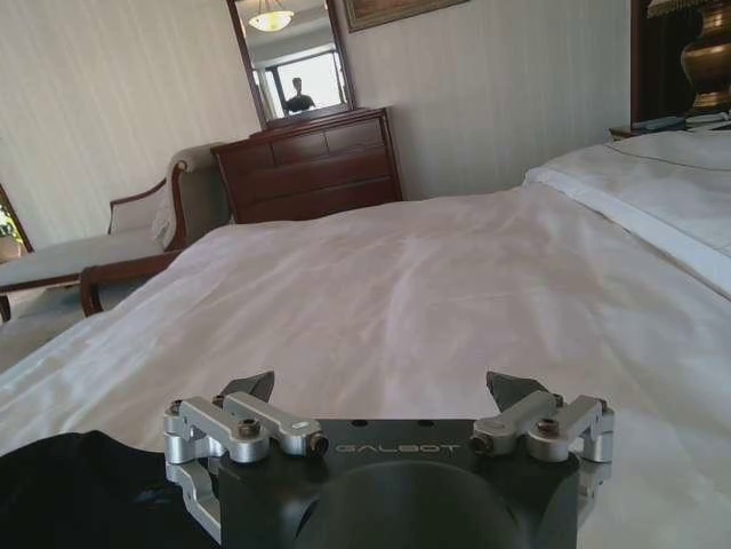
Relative to the camera, pixel (155, 272) sits at a depth of 1.55 metres.
Pixel (230, 151) sits deeper in the scene than the black fabric at pixel (93, 486), by 2.43 metres.
Pixel (137, 205) is at a depth of 3.46 metres.
In this image, the depth of pixel (247, 37) is roughly 2.99 metres.
Along the camera's viewing axis, pixel (434, 211) is 1.22 metres out.
The direct distance between the black fabric at pixel (93, 486) and pixel (230, 151) works out to 2.70 metres.
